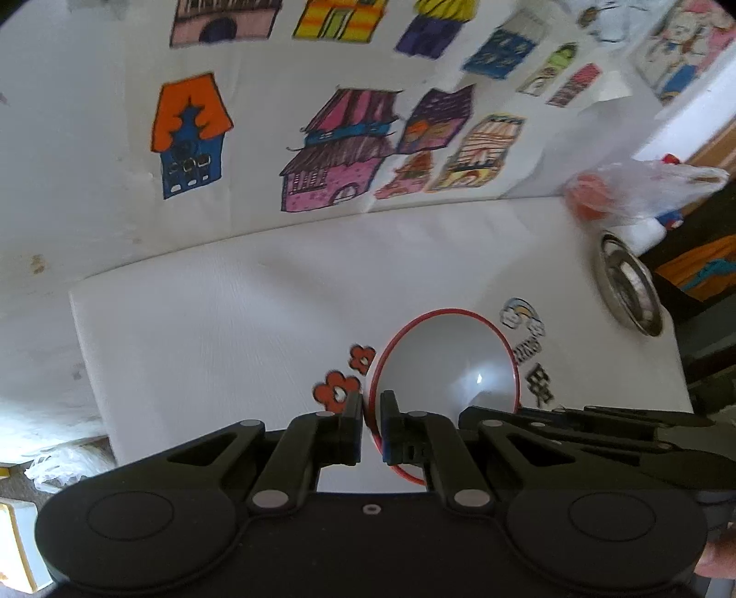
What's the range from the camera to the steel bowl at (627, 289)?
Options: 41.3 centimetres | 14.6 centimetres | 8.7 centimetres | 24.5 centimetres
41.3 centimetres
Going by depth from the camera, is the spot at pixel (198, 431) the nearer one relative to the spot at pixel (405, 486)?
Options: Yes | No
Yes
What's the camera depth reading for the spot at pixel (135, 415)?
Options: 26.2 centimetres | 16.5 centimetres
16.5 centimetres
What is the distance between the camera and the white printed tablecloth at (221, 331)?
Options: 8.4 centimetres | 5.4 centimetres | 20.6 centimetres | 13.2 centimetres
20.6 centimetres
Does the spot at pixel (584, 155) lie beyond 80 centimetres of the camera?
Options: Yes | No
No
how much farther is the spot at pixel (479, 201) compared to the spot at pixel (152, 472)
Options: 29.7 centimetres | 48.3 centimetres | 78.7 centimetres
29.7 centimetres
